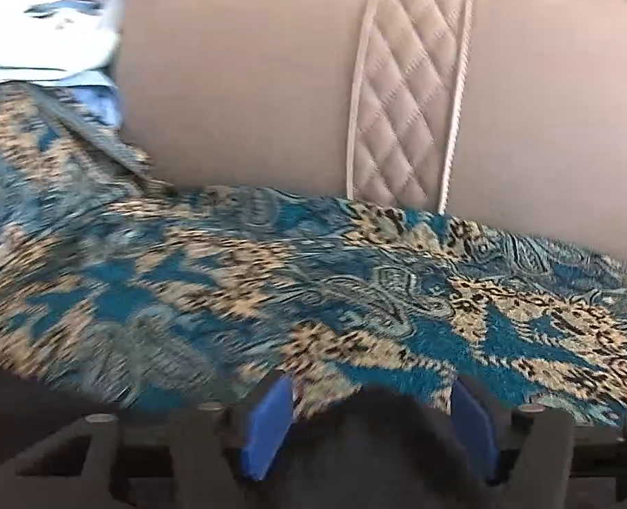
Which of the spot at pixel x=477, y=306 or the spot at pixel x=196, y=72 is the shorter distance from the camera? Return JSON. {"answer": "spot at pixel x=477, y=306"}
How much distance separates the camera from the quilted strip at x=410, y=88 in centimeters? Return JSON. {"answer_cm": 39.7}
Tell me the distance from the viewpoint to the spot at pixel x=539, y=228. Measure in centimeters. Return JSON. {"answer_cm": 39.0}
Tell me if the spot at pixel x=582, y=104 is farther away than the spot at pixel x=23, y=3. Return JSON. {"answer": false}
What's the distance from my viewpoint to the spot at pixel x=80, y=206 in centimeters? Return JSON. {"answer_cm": 46.5}
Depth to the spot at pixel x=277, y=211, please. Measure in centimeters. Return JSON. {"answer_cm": 44.4}
